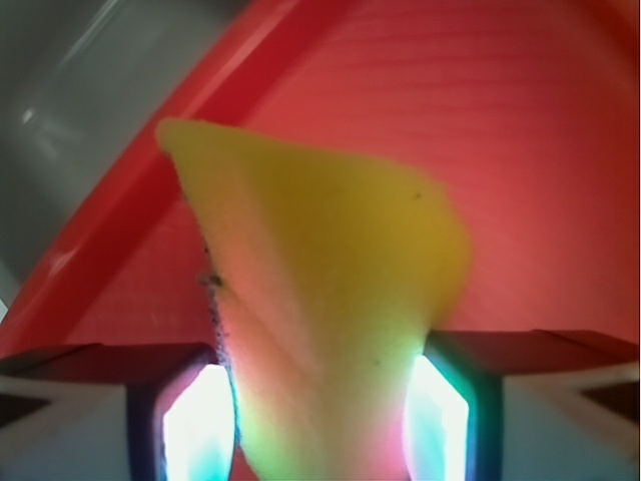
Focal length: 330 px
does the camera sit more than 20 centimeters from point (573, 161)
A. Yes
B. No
B. No
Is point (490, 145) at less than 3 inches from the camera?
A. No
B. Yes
A. No
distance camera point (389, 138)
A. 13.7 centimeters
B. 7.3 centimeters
A. 13.7 centimeters
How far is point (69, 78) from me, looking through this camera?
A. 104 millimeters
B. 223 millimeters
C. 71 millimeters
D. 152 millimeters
D. 152 millimeters
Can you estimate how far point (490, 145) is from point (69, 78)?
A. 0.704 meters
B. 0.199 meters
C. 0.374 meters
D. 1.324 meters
B. 0.199 meters
